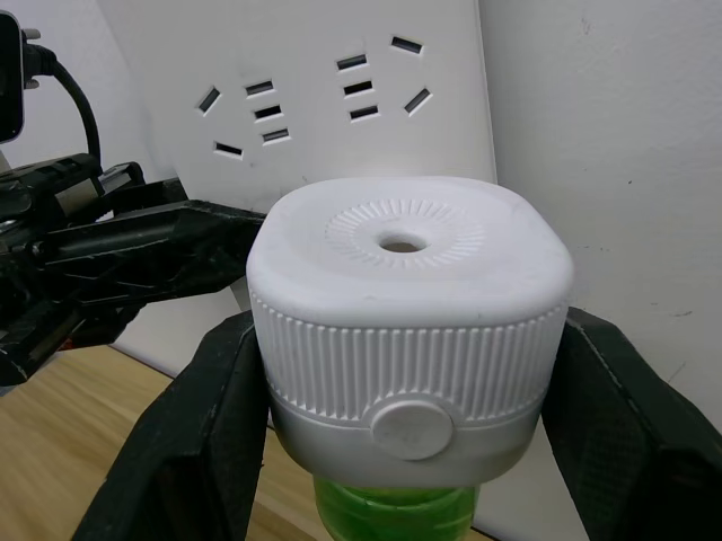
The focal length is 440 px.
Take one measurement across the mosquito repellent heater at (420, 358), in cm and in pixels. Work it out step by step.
Physical size ≈ 5.0 cm
Edges: (262, 358), (555, 358)
Size in pixels = 555 - 262 = 293 px
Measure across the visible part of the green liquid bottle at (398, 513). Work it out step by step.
Physical size ≈ 3.5 cm
Edges: (317, 508), (472, 518)
Size in pixels = √((472 - 317)² + (518 - 508)²) = 155 px
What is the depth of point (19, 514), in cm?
35.7
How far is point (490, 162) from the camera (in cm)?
11.9
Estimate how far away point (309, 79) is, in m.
0.110
